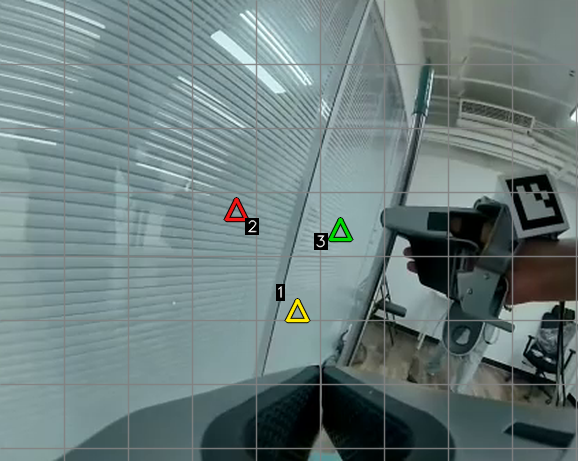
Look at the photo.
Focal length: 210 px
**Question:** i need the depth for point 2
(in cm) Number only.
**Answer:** 51.7

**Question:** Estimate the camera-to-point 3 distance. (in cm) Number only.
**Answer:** 101.0

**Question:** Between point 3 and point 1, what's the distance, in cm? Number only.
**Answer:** 44.7

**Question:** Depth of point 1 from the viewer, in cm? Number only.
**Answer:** 84.8

